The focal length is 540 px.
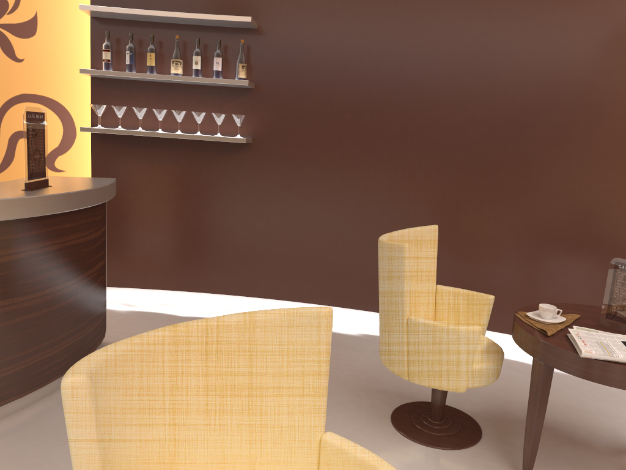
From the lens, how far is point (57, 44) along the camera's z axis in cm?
481

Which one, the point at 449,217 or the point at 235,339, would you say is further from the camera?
the point at 449,217

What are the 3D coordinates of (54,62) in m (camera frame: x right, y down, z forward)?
(-2.31, -1.54, 4.83)

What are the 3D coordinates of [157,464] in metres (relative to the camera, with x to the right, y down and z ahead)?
(-0.37, 0.55, 1.30)

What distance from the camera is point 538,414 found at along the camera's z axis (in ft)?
7.76

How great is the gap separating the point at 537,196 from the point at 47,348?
3.28 meters

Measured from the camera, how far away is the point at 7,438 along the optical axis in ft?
8.22

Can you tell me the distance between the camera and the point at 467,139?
3.97 m

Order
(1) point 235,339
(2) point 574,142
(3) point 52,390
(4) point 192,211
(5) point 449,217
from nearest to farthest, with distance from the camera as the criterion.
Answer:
(1) point 235,339 < (3) point 52,390 < (2) point 574,142 < (5) point 449,217 < (4) point 192,211

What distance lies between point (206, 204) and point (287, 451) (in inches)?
125

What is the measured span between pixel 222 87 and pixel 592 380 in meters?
3.29

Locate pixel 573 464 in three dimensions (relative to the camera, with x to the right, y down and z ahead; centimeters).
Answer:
(126, 111, 262)

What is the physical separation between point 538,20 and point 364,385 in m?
2.71

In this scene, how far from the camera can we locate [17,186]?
112 inches

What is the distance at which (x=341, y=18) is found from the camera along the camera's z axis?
4.07m

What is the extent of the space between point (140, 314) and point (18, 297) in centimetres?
166

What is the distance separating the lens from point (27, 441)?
249 cm

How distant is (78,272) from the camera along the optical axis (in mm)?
3015

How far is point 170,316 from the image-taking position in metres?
4.24

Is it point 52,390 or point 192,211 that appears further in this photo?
point 192,211

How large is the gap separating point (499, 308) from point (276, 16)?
2782 mm

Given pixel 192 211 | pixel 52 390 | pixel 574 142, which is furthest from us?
pixel 192 211

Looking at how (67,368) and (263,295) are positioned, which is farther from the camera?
(263,295)
